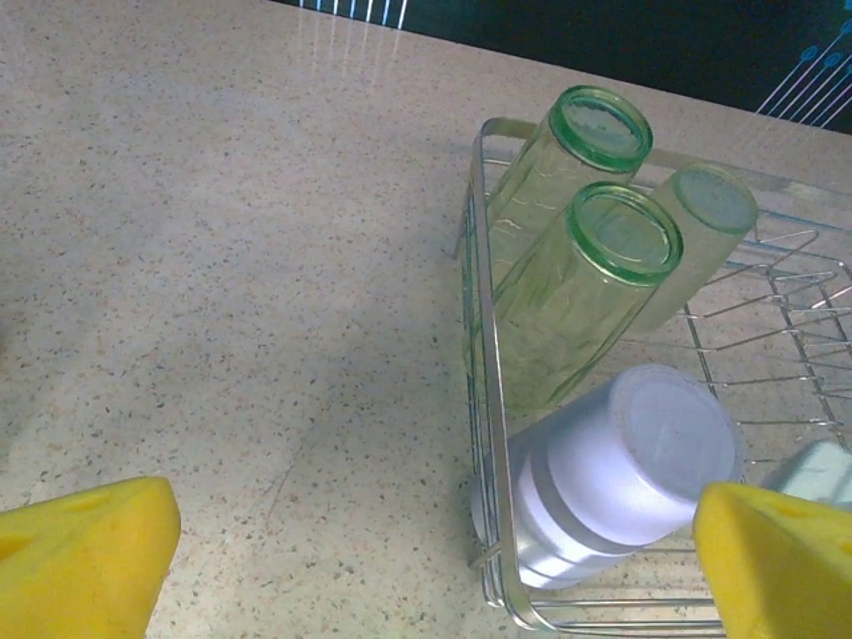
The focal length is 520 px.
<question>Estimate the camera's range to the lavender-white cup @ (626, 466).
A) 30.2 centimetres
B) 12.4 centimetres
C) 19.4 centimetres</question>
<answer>C</answer>
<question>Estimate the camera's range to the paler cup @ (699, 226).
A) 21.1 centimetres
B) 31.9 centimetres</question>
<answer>B</answer>
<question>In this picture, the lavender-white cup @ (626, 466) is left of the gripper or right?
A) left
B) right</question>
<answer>B</answer>
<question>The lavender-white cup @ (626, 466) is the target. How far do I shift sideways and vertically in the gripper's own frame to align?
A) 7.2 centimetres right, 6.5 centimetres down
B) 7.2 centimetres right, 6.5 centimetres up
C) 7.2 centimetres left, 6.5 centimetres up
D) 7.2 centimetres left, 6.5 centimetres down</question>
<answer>A</answer>
